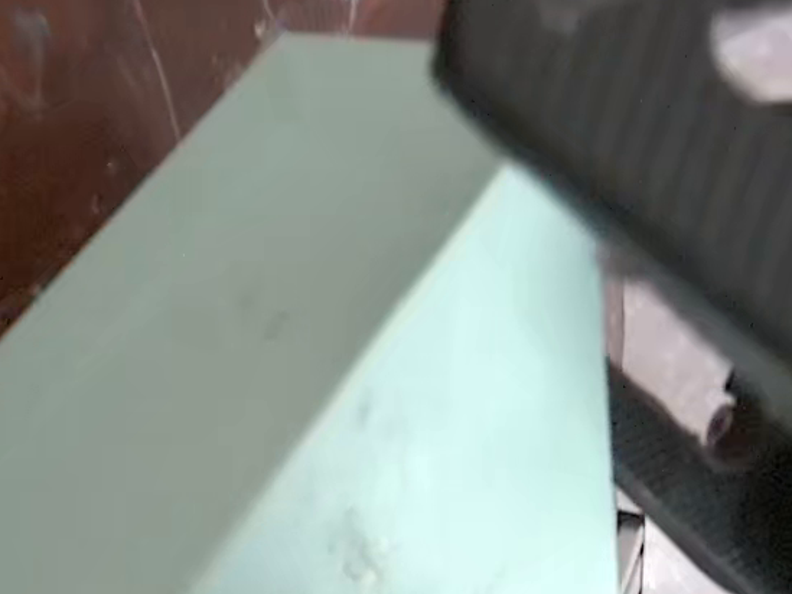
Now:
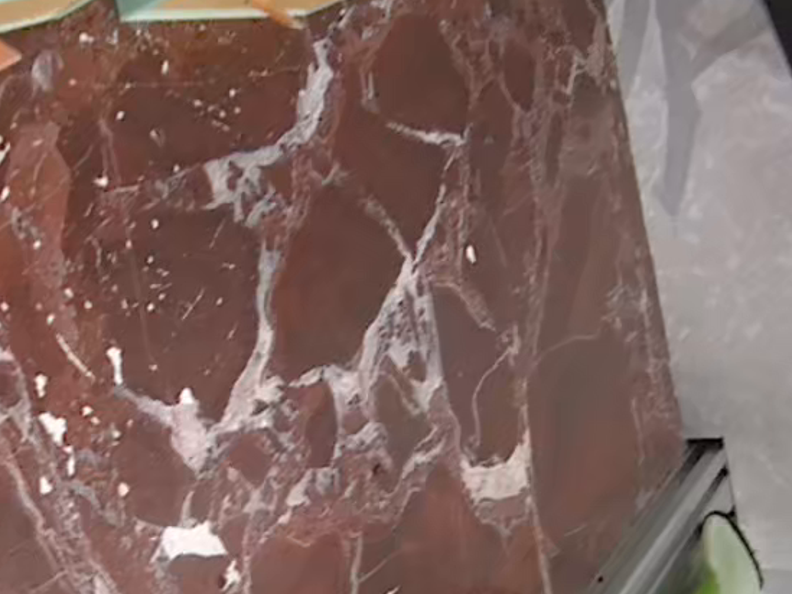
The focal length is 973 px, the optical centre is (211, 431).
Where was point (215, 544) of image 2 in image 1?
out of view
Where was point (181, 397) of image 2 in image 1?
out of view
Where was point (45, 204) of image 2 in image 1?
out of view
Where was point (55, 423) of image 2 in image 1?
out of view
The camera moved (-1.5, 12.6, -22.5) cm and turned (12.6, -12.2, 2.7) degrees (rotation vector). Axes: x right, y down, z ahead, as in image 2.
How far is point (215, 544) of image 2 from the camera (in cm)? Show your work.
Match in image 1: out of view, so can't triangulate
Depth by eye ≈ 30.8 cm
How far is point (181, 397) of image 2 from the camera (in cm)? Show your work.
Match in image 1: out of view, so can't triangulate
Depth by eye ≈ 30.0 cm
